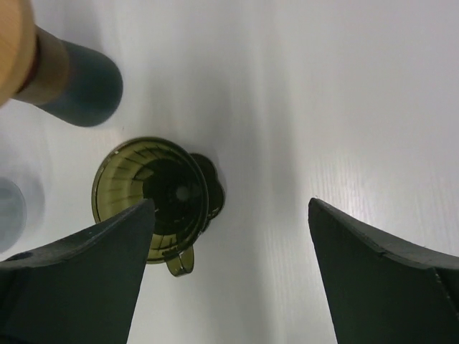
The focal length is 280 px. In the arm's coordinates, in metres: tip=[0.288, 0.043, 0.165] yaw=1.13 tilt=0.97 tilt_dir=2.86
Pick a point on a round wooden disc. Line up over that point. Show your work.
Round wooden disc: pixel (18, 39)
Going straight down, the gripper lands at: (264, 198)
Error right in the picture ≈ -0.143 m
Error up in the picture ≈ 0.108 m
Picture right, in the arm's axes = (cos(yaw), sin(yaw)) = (cos(1.13), sin(1.13)) = (0.427, 0.904)
Picture up, in the arm's axes = (-sin(yaw), cos(yaw)) = (-0.904, 0.427)
Move = error right * picture right + error up * picture up = -0.143 * (0.427, 0.904) + 0.108 * (-0.904, 0.427) = (-0.159, -0.083) m
Goal = tip + move = (0.288, 0.043) + (-0.159, -0.083) = (0.129, -0.040) m
Distance to move = sqrt((-0.159)^2 + (-0.083)^2) = 0.179 m
Lined up to begin with (within 0.02 m)? 0.179 >= 0.02, so no
